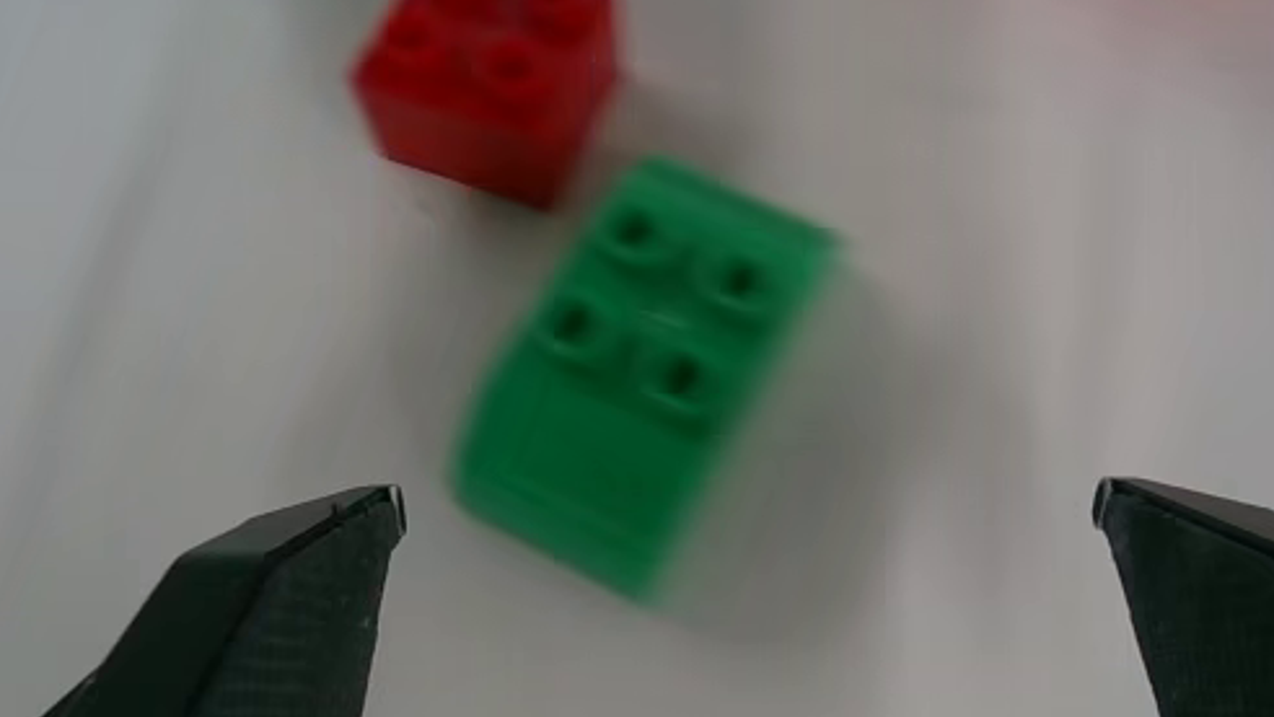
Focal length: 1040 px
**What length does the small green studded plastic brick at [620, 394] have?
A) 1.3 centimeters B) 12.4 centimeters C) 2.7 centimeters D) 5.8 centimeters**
D) 5.8 centimeters

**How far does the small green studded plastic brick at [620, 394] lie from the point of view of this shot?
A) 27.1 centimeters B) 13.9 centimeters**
B) 13.9 centimeters

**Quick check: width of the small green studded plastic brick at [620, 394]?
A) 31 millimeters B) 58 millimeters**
A) 31 millimeters

